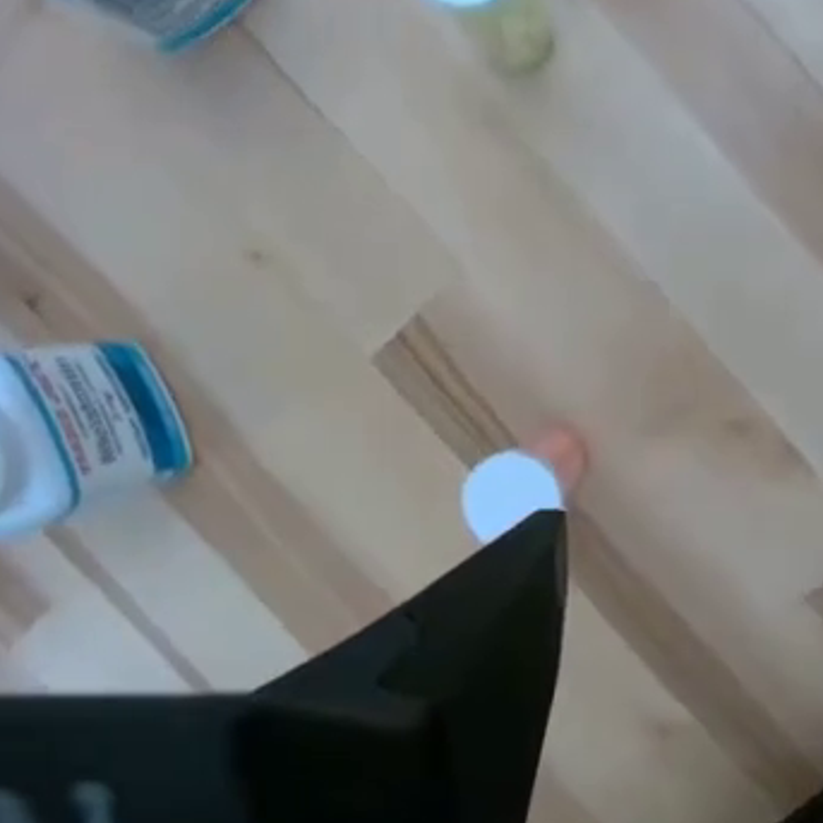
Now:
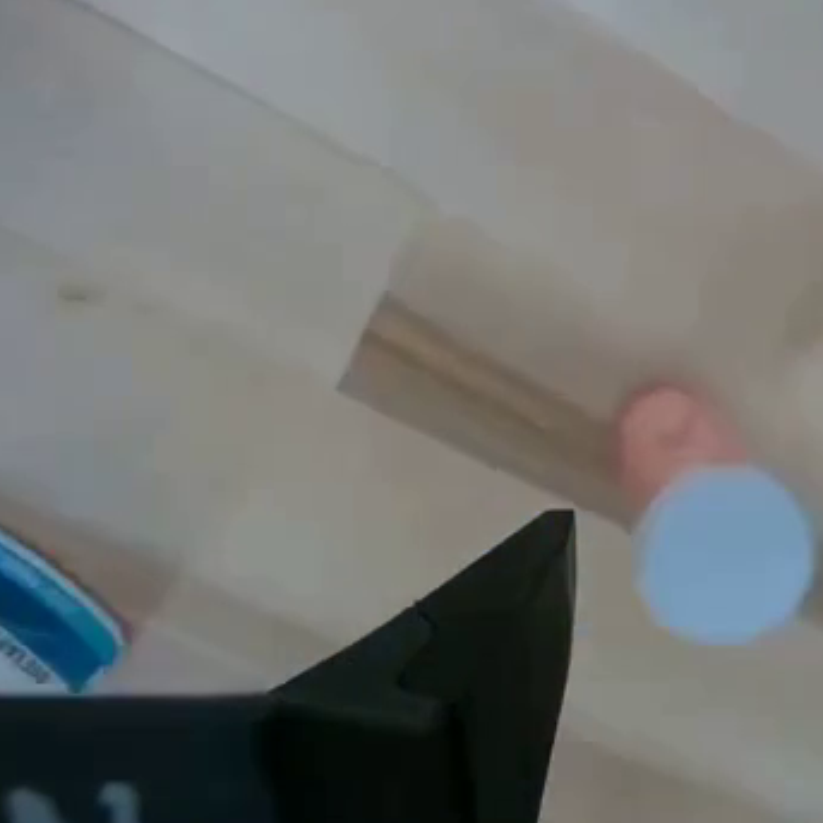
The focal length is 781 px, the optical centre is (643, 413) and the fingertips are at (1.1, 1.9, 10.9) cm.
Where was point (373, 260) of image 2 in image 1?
[415, 290]
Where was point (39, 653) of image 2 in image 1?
[148, 441]
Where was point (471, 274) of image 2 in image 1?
[470, 322]
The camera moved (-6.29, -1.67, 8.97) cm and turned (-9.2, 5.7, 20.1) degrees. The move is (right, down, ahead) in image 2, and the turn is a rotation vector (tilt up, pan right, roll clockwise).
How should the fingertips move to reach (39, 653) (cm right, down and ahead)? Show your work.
Match in image 1: (148, 441)
Lens distortion: small
With the camera's turn undone = (148, 441) rotated by (9.2, -5.7, -20.1) degrees = (60, 509)
Shift in y = 509 - 653 = -144 px
Pixels from centre = 509 - 413 = 96 px
Depth = (focal length · move down - pixels from centre · move ahead) / shift = (781 · (-1.67) - 96 · 8.97) / (-144) = (-1304.27 - 861.12) / (-144) = -2165.39 / (-144) = 15.0 cm
Right of the camera ≈ -11.8 cm
Down from the camera ≈ 4.7 cm
From the fingertips = (right, down, depth) - fingertips = (-11.8, 4.7, 15.0) - (1.1, 1.9, 10.9) = (-12.9, 2.8, 4.1) cm
Would the fingertips close on that exact spot? no
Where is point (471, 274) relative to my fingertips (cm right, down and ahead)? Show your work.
Match in image 1: (470, 322)
Lens distortion: small
With the camera's turn undone = (470, 322) rotated by (9.2, -5.7, -20.1) degrees = (337, 273)
Shift in x = 337 - 471 = -134 px
Pixels from centre = 337 - 643 = -306 px
Depth = (focal length · move right - pixels from centre · move ahead) / shift = (781 · (-6.29) - (-306) · 8.97) / (-134) = (-4912.49 - (-2744.82)) / (-134) = -2167.67 / (-134) = 16.2 cm
Right of the camera = (x - centre x) · depth / focal length = (471 - 643) · 16.2 / 781 = -3.6 cm
Down from the camera = (y - centre y) · depth / focal length = (274 - 413) · 16.2 / 781 = -2.9 cm
From the fingertips = (right, down, depth) - fingertips = (-3.6, -2.9, 16.2) - (1.1, 1.9, 10.9) = (-4.7, -4.8, 5.3) cm
Would the fingertips close on that exact spot? no
